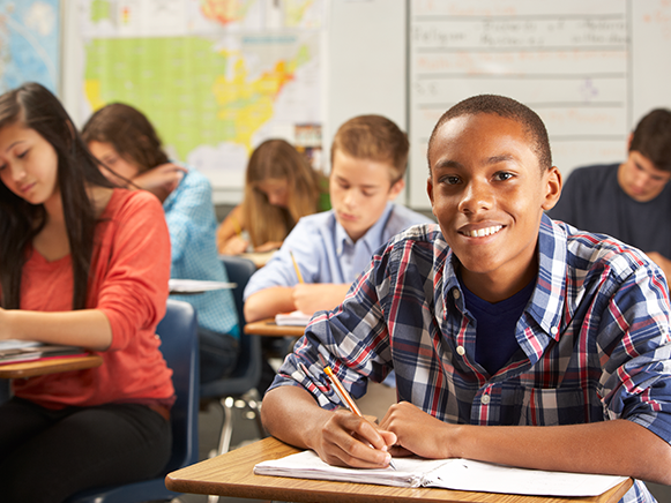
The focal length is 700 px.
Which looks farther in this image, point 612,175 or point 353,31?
point 353,31

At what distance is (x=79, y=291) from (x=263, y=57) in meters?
3.27

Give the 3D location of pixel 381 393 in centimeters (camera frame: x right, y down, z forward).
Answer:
(12, 36, 177)

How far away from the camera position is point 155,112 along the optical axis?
15.6 ft

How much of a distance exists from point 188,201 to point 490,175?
79.4 inches

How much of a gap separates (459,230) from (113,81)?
427 centimetres

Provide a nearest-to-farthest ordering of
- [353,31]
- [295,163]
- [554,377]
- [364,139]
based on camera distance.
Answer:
[554,377], [364,139], [295,163], [353,31]

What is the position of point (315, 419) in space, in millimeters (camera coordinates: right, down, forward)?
(-27, 229, 958)

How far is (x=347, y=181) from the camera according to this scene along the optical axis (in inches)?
90.0

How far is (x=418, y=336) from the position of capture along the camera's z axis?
3.66ft

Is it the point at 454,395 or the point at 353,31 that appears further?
the point at 353,31

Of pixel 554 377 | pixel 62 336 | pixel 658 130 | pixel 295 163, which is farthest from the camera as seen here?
pixel 295 163

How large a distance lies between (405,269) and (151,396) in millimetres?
779

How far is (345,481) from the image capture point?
0.78 meters

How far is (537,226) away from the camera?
1.03 m

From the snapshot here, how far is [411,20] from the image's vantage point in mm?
4380

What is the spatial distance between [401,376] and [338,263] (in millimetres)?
1231

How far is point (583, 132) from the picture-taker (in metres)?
4.30

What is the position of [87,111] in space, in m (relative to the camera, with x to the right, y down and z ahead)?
(-1.71, -0.96, 4.81)

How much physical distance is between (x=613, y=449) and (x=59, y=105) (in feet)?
4.94

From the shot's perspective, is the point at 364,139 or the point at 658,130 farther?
the point at 658,130

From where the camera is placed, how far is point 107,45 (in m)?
4.75

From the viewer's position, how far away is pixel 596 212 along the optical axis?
3.35m
